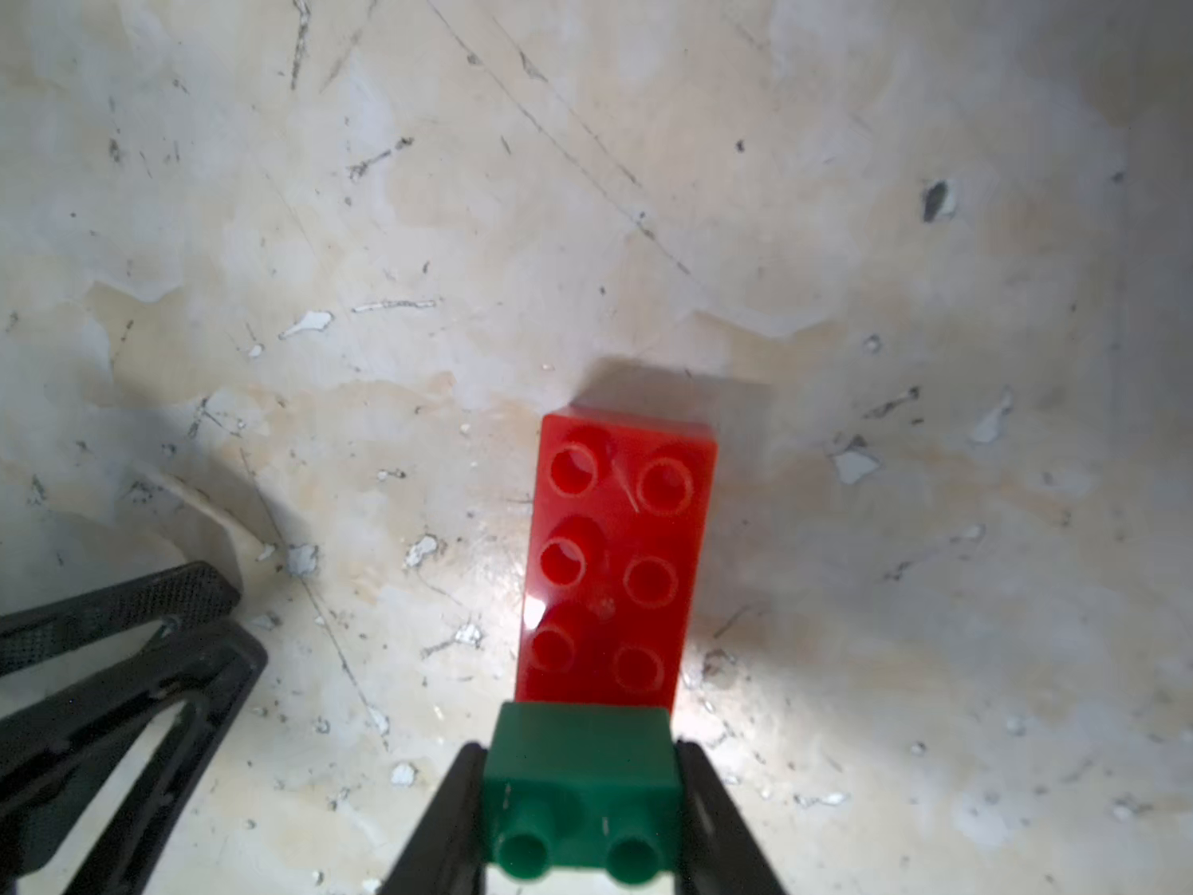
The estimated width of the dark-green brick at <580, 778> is 0.029 metres.
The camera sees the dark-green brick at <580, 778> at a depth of 0.079 metres.
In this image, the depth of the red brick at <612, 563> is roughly 0.094 metres.
